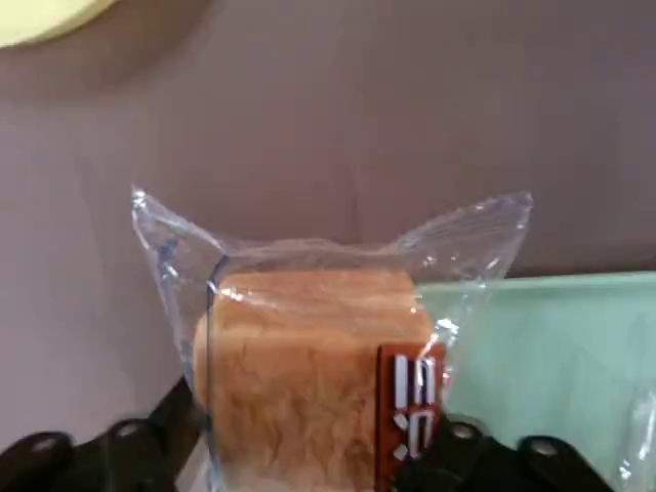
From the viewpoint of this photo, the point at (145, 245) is 6.9 in away.
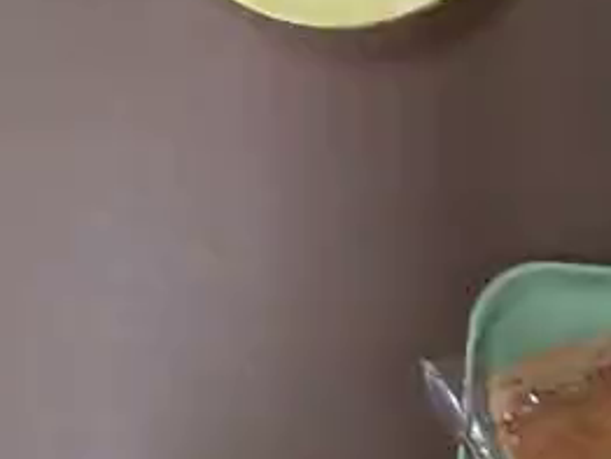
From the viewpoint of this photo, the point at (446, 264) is 16.9 in away.
